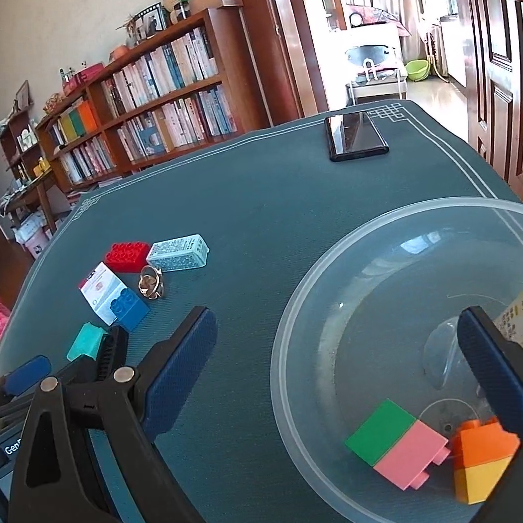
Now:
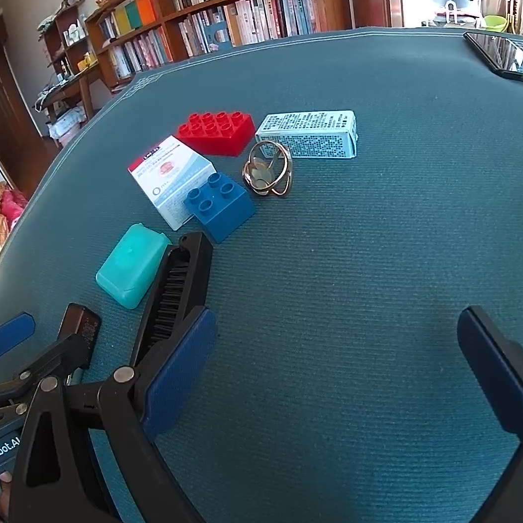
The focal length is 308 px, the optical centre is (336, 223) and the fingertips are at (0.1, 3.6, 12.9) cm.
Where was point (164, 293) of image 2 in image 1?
[102, 364]
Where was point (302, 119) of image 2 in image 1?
[170, 245]
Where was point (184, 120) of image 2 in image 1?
[110, 248]
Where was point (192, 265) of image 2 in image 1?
[114, 346]
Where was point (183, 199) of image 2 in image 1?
[109, 306]
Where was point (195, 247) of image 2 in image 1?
[115, 334]
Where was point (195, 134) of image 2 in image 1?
[115, 260]
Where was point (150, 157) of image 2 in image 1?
[90, 278]
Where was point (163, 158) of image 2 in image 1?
[97, 280]
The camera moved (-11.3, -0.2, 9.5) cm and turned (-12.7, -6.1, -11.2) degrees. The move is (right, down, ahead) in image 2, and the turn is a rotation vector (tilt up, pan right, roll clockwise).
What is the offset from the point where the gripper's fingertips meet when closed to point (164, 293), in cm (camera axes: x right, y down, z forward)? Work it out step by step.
Same point in image 1: (102, 364)
Lens distortion: too large to triangulate
Depth by eye ≈ 13.7 cm
Right of the camera ≈ -8.8 cm
Down from the camera ≈ 3.6 cm
Offset = (right, down, depth) - fingertips = (-8.8, 3.6, 13.7) - (0.1, 3.6, 12.9) = (-8.9, 0.0, 0.8) cm
Between the fingers? no
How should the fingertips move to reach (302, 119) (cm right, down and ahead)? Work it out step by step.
Same point in image 1: (170, 245)
Lens distortion: too large to triangulate
Depth by eye ≈ 19.7 cm
Right of the camera ≈ -2.3 cm
Down from the camera ≈ -7.0 cm
Offset = (right, down, depth) - fingertips = (-2.3, -7.0, 19.7) - (0.1, 3.6, 12.9) = (-2.4, -10.6, 6.8) cm
Between the fingers? no
